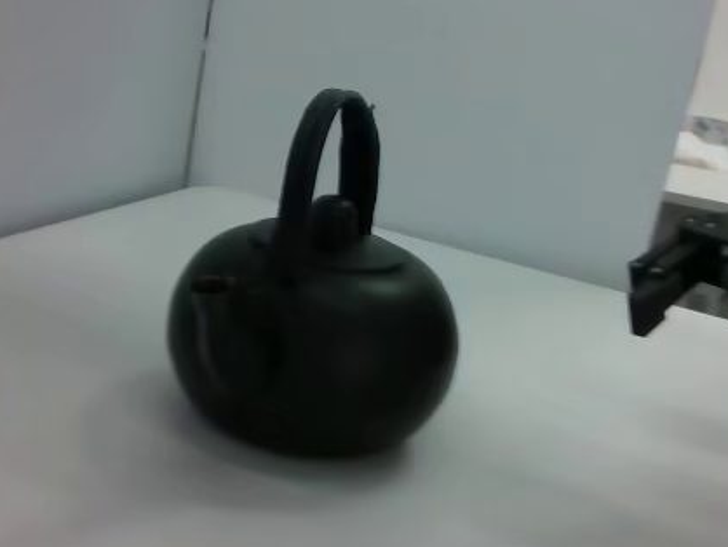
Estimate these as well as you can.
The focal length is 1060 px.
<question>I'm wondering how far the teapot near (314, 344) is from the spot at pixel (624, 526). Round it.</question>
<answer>Measured point to point, the spot at pixel (624, 526) and the teapot near (314, 344) are 0.16m apart.</answer>
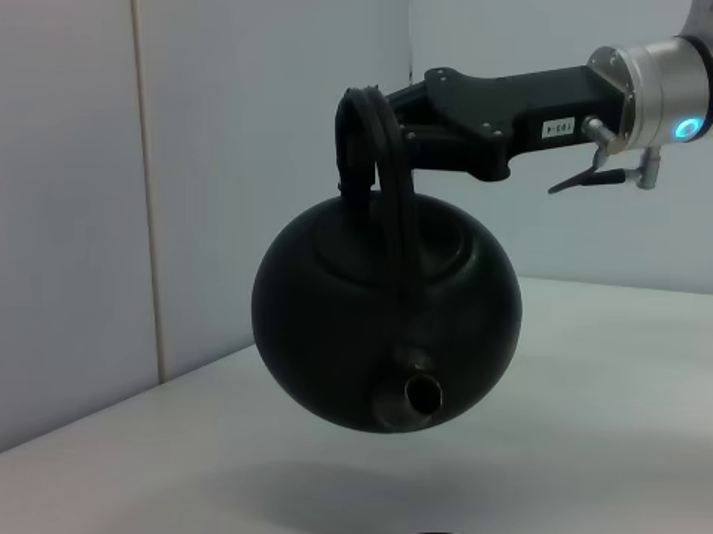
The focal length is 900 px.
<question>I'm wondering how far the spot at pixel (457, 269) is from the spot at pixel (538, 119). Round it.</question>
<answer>Measured point to point, the spot at pixel (538, 119) and the spot at pixel (457, 269) are 0.10m apart.</answer>
